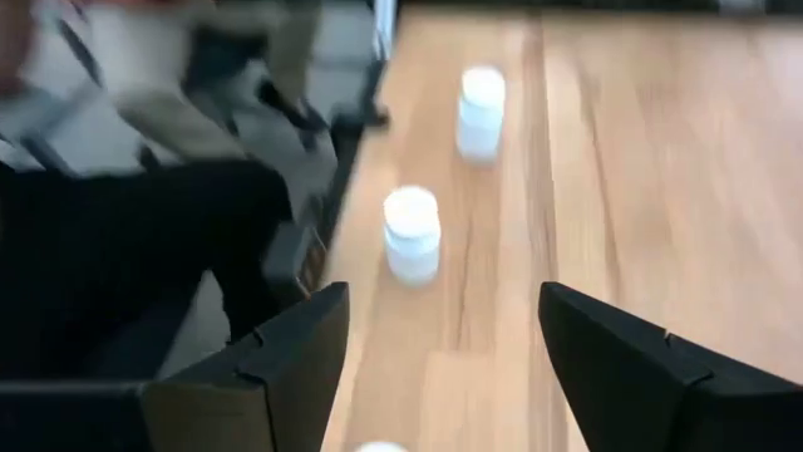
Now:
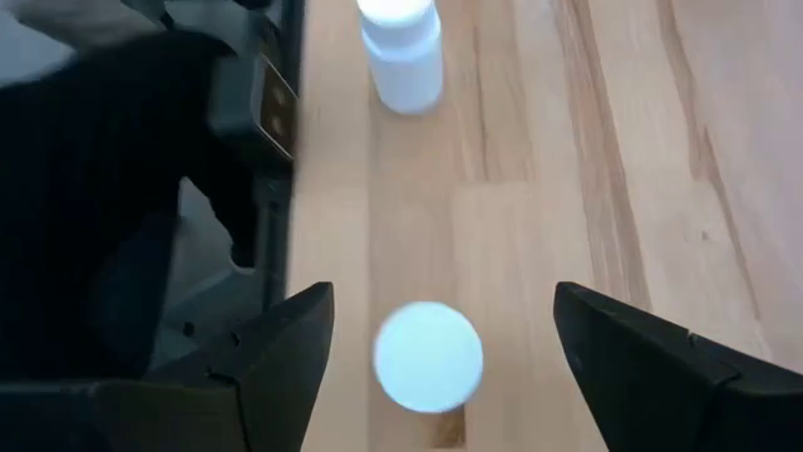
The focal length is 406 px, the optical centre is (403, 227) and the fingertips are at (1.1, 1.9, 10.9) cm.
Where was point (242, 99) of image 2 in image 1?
[289, 254]
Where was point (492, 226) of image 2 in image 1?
[454, 387]
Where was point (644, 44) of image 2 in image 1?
[591, 258]
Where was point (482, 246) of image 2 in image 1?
[444, 403]
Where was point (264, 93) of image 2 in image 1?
[306, 254]
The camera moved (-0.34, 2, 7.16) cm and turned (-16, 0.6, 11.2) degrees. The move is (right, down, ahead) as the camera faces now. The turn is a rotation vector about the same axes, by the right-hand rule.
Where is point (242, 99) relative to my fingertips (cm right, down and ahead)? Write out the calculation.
Match in image 1: (289, 254)
Lens distortion: small
With the camera's turn undone = (289, 254) rotated by (16, -0.6, -11.2) degrees = (279, 163)
Shift in y = 163 - 99 = 64 px
Pixels from centre = 163 - 227 = -64 px
Depth = (focal length × move down - pixels from centre × move ahead) / shift = (406 × 2 - (-64) × 7.16) / 64 = (812 - (-458.24)) / 64 = 1270.24 / 64 = 19.8 cm
Right of the camera = (x - centre x) × depth / focal length = (242 - 403) × 19.8 / 406 = -7.9 cm
Down from the camera = (y - centre y) × depth / focal length = (99 - 227) × 19.8 / 406 = -6.2 cm
From the fingertips = (right, down, depth) - fingertips = (-7.9, -6.2, 19.8) - (1.1, 1.9, 10.9) = (-9.0, -8.1, 8.9) cm
Between the fingers? no
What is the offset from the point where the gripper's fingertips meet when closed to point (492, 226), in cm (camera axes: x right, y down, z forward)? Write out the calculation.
Match in image 1: (454, 387)
Lens distortion: small
With the camera's turn undone = (454, 387) rotated by (16, -0.6, -11.2) degrees = (464, 255)
Shift in y = 255 - 226 = 29 px
Pixels from centre = 255 - 227 = 28 px
Depth = (focal length × move down - pixels from centre × move ahead) / shift = (406 × 2 - 28 × 7.16) / 29 = (812 - 200.48) / 29 = 611.52 / 29 = 21.1 cm
Right of the camera = (x - centre x) × depth / focal length = (492 - 403) × 21.1 / 406 = 4.6 cm
Down from the camera = (y - centre y) × depth / focal length = (226 - 227) × 21.1 / 406 = -0.1 cm
From the fingertips = (right, down, depth) - fingertips = (4.6, -0.1, 21.1) - (1.1, 1.9, 10.9) = (3.5, -2.0, 10.2) cm
Between the fingers? no
